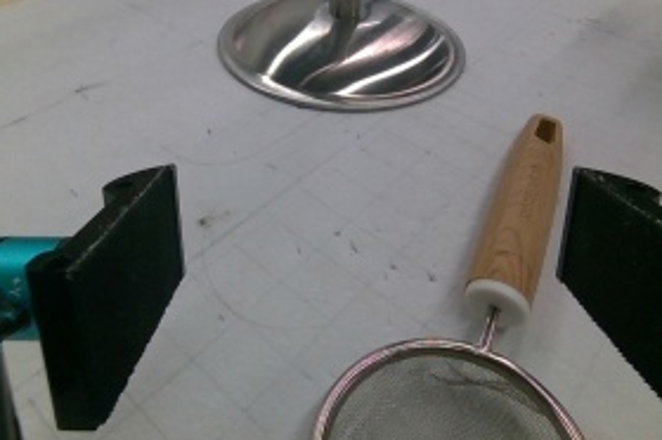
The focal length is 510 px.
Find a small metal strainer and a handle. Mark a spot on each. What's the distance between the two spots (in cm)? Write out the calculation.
Small metal strainer: at (433, 396), depth ~ 15.1 cm
Handle: at (504, 273), depth ~ 16.1 cm
Difference in the image plane ~ 4.2 cm
Depth difference = 16.1 - 15.1 = 1.0 cm
Straight-line distance = sqrt(difference in the image plane**2 + depth difference**2) = sqrt(4.2**2 + 1.0**2) = 4.3 cm
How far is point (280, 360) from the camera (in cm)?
15.7
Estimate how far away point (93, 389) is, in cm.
6.9
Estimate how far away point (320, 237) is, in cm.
19.6
